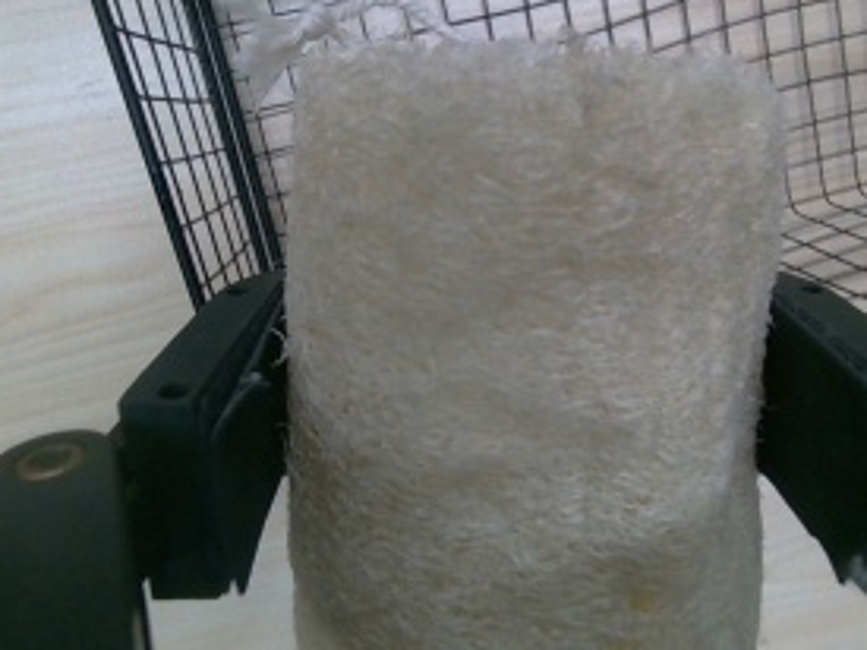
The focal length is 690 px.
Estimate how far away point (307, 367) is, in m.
0.077
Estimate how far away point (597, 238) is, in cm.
6.9
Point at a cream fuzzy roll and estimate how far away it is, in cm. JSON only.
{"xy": [537, 200], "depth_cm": 6.8}
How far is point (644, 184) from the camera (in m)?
0.068
